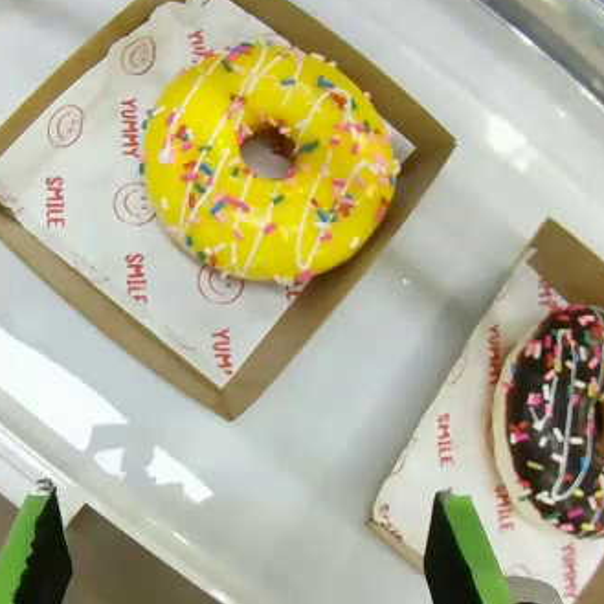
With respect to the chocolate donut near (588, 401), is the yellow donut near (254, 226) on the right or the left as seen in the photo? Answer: left
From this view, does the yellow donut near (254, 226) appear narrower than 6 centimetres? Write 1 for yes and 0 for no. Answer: 0
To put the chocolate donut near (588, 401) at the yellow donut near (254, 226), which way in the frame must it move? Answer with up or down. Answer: up
